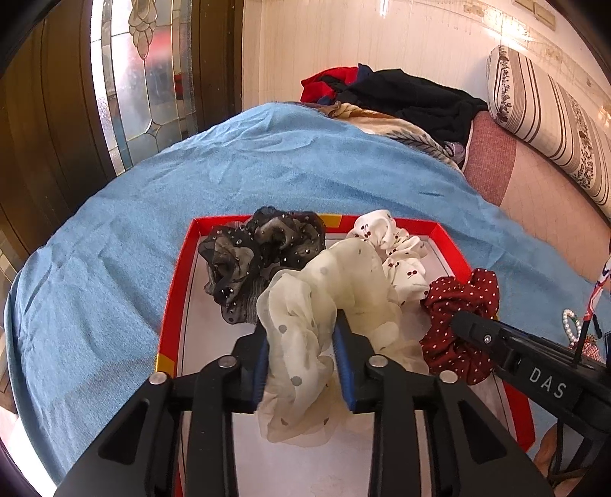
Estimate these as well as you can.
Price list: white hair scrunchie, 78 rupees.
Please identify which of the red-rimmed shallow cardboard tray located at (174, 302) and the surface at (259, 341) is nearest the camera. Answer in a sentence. In the depth comparison of the red-rimmed shallow cardboard tray located at (174, 302) and the surface at (259, 341), the closer one is the surface at (259, 341).
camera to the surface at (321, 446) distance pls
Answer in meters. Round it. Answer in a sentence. Measured from the camera, the surface at (321, 446) is 0.11 meters away.
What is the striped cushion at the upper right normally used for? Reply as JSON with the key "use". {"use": "leaning or resting against for comfort"}
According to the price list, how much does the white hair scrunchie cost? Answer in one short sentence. It costs 78 rupees.
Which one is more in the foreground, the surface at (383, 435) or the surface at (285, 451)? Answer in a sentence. Between the surface at (383, 435) and the surface at (285, 451), the one that comes first in depth is the surface at (383, 435).
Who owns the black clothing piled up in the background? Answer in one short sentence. The photo doesn't show who owns it, so I can't tell.
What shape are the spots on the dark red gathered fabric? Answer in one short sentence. The spots are small and round.
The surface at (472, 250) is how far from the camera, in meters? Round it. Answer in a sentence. In this image, the depth of the surface at (472, 250) is roughly 0.25 meters.
